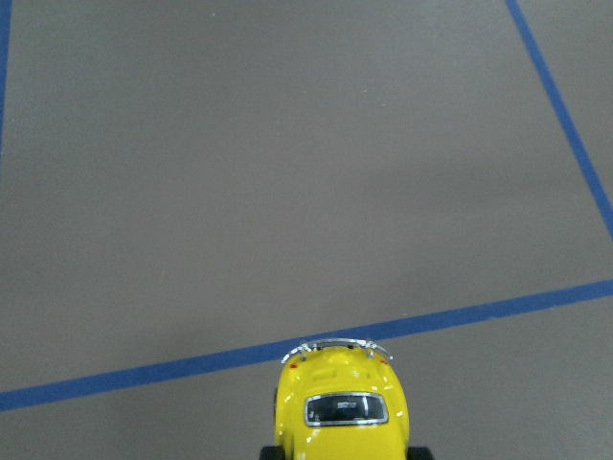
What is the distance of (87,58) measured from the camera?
36.2cm

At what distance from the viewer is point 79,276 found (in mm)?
295

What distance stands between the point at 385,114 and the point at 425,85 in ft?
0.150

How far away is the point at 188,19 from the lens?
1.256ft

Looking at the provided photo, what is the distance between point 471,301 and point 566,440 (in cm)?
9.8

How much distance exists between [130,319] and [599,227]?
334mm

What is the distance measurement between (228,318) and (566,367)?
221 millimetres

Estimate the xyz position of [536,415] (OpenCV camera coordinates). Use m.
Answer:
(0.143, 0.116, 0.273)

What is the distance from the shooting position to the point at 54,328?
282mm

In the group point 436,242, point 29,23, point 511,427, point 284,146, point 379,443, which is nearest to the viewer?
point 379,443

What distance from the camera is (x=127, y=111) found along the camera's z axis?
1.132ft

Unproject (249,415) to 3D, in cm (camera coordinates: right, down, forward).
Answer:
(-3.5, 11.3, 26.7)

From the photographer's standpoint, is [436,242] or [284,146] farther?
[284,146]

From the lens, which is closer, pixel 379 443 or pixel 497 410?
pixel 379 443

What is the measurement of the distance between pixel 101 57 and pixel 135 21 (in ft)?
0.150

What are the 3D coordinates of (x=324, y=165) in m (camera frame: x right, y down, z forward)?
(0.013, -0.048, 0.333)

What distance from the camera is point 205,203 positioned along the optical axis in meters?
0.318

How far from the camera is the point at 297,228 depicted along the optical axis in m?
0.313

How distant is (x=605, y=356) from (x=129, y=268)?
0.320 meters

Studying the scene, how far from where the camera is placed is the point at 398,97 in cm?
35.9

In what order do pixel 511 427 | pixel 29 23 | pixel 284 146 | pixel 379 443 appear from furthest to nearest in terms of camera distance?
pixel 29 23, pixel 284 146, pixel 511 427, pixel 379 443

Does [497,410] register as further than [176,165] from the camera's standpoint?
No

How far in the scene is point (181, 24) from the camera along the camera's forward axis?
0.381 m
